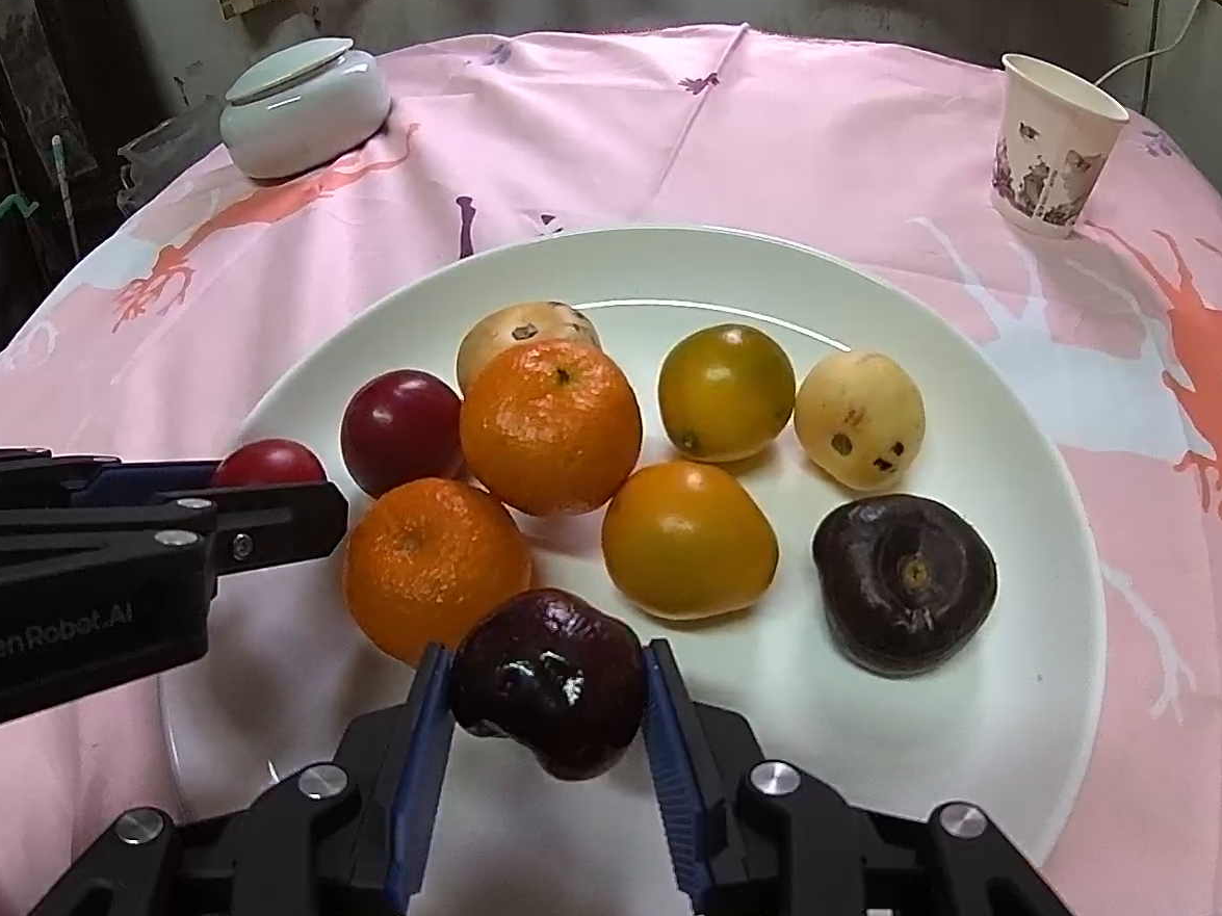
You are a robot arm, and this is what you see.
The lidded jar is the target. Which way does the pink cloth at (820,121) have to move in the image to reach it, right or left?
(1) right
(2) left
Answer: 2
Which way must the dark purple fruit at (549,679) move to reach the pink cloth at (820,121), left or right?
(1) left
(2) right
Answer: 2
Is the width of the dark purple fruit at (549,679) larger than 2.9 in?
(1) No
(2) Yes
Answer: 1
